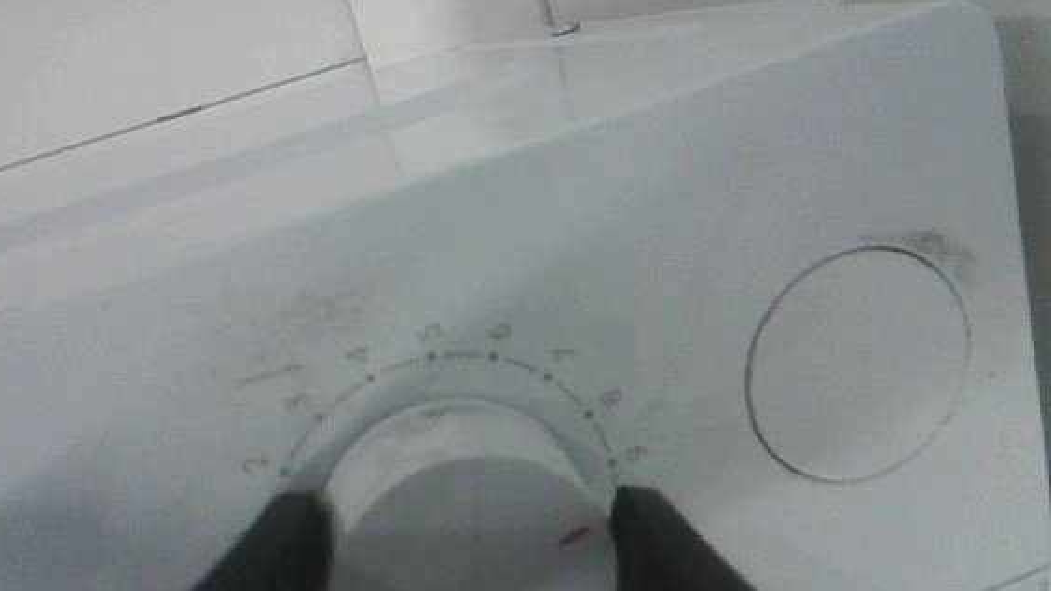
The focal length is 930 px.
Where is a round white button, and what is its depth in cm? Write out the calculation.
Location: (856, 368)
Edge pixels: (770, 452), (946, 275)
Apparent size = sqrt((946 - 770)^2 + (452 - 275)^2) = 250 px
Actual size ≈ 3.5 cm
Depth = focal length * actual size / apparent size = 930 * 3.5 / 250 = 13.0 cm
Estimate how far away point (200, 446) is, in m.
0.119
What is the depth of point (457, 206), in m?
0.118
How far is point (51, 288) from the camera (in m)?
0.120
